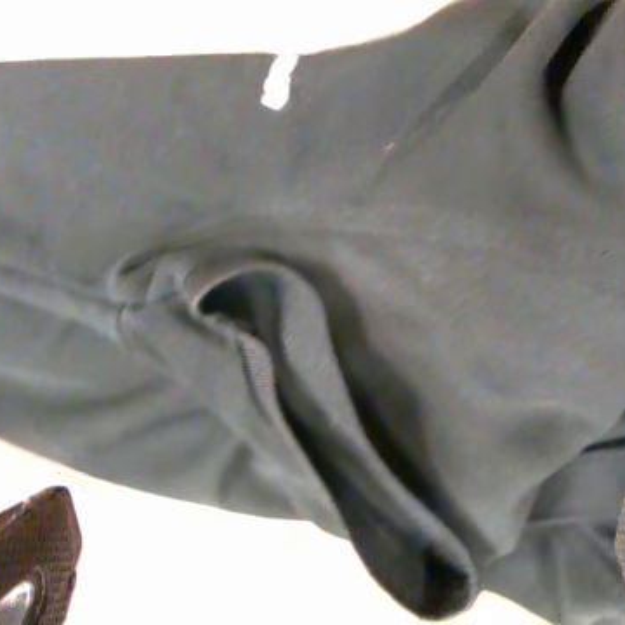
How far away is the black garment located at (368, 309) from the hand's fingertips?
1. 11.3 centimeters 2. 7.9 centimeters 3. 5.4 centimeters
1
